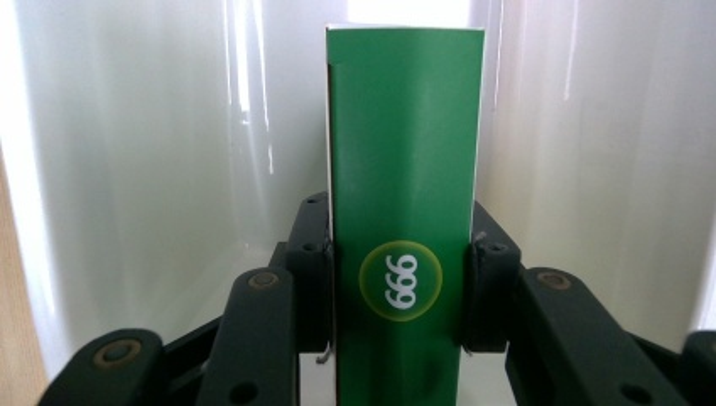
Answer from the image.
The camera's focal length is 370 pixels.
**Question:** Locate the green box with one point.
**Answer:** 404,220

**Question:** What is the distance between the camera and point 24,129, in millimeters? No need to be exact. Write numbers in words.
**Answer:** Eighty-seven millimetres.

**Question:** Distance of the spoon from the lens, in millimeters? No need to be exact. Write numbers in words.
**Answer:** Not in this picture.

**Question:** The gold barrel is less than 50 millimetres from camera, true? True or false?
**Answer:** No gold barrel visible.

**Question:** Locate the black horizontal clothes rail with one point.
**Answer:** Not in frame.

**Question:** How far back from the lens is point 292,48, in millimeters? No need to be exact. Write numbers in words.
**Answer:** Two hundred millimetres.

